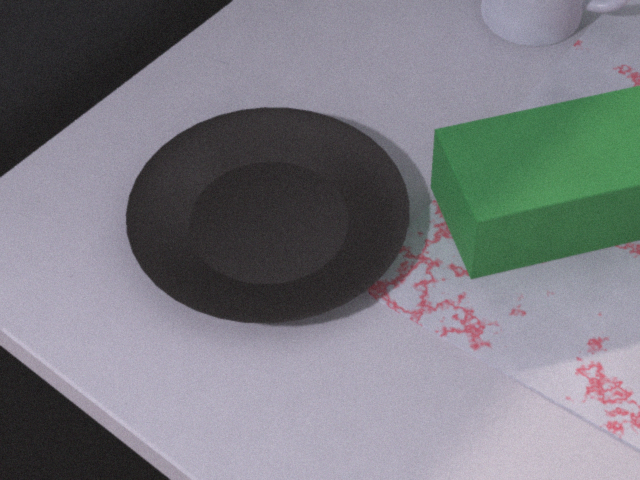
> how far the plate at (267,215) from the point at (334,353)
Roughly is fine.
approx 120 mm
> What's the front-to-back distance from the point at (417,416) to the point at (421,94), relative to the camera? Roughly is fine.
The point at (421,94) is 178 mm farther back.
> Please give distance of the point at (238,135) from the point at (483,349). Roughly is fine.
242 mm or so.
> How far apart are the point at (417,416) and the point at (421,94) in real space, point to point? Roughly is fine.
approx 282 mm
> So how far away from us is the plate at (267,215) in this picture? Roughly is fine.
It's about 935 mm away.
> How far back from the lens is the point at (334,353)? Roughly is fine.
Roughly 869 mm.
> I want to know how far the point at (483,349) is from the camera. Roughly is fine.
Maybe 866 mm.
